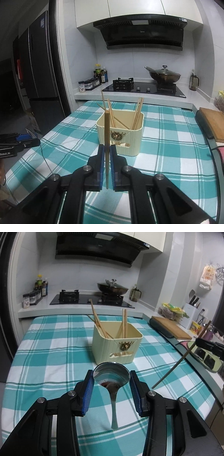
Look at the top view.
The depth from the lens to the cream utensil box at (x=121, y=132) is 32.4 cm.
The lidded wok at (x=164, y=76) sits 77.1 cm from the camera.
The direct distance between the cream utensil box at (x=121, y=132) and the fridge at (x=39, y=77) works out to 117.9 cm.
